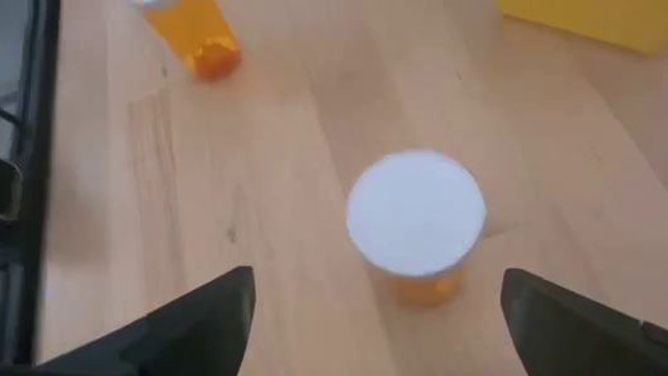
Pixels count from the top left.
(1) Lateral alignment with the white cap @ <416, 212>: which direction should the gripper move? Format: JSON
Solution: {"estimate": "right"}
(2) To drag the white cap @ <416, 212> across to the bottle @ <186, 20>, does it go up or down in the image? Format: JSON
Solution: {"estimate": "up"}
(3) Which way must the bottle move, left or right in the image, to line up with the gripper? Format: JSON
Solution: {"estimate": "right"}
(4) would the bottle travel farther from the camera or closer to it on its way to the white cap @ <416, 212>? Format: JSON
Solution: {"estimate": "closer"}
